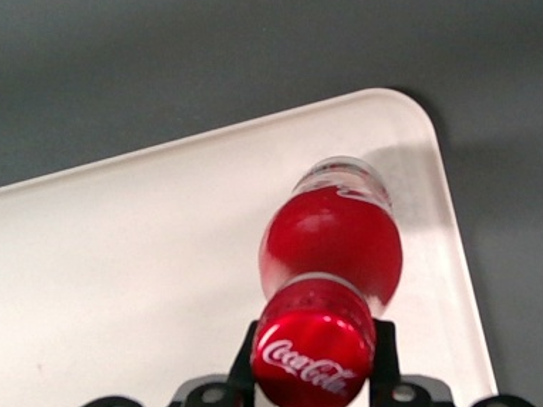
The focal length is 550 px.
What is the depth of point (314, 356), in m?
0.121
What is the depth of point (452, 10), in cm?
31.2
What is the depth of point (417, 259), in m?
0.333
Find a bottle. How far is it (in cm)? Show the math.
Location: (331, 248)
Edge pixels: (258, 265), (386, 305)
Apparent span = √((386 - 258)² + (305 - 265)²) = 134 px
Physical span ≈ 4.5 cm
Depth = focal length × physical span / apparent span = 550 × 4.5 / 134 = 18.5 cm
